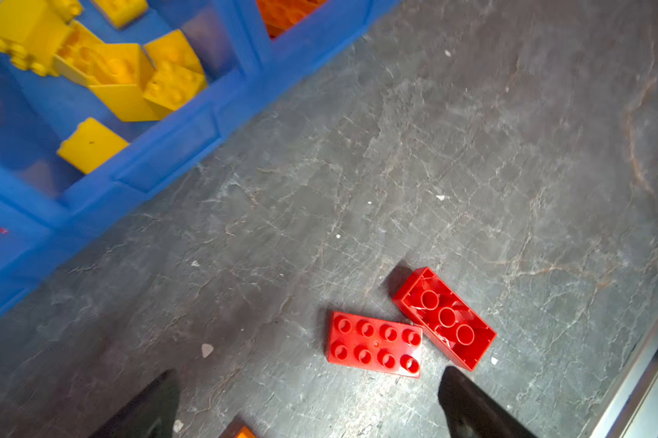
If the items were listed from top to bottom as they appear in the image, would the yellow brick at (94, 144) come before the red lego at (426, 300)?
1. yes
2. no
Answer: 1. yes
If you slide a sheet of paper down over the printed photo from its top edge, which of the yellow brick at (94, 144) or the red lego at (426, 300) gets hidden first?
1. the red lego
2. the yellow brick
Answer: 2. the yellow brick
Quick one, camera's view: which side of the yellow brick at (94, 144) is farther from the gripper, left or right?
1. left
2. right
Answer: 1. left
